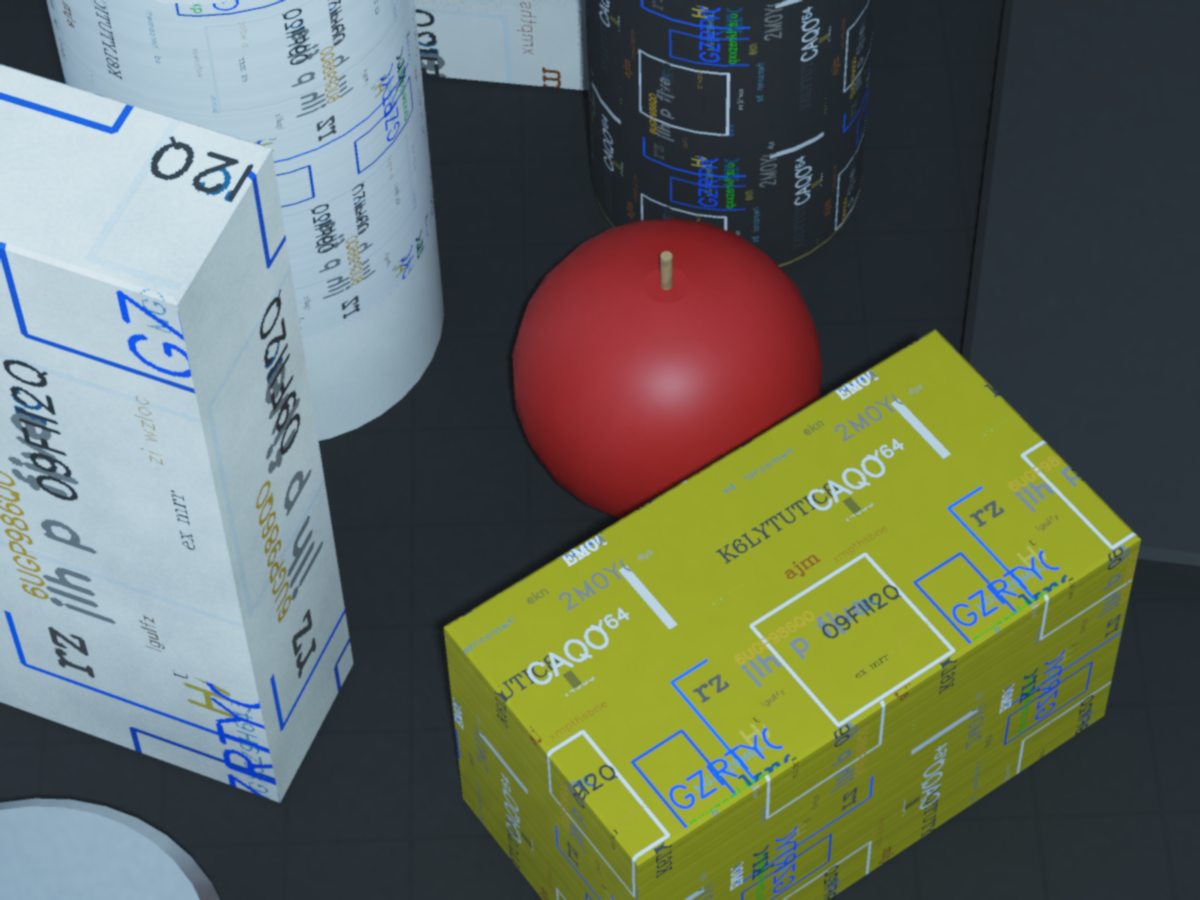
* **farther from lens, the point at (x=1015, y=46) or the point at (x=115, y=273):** The point at (x=1015, y=46)
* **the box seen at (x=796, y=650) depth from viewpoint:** 0.641 m
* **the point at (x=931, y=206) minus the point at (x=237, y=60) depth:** 0.146 m
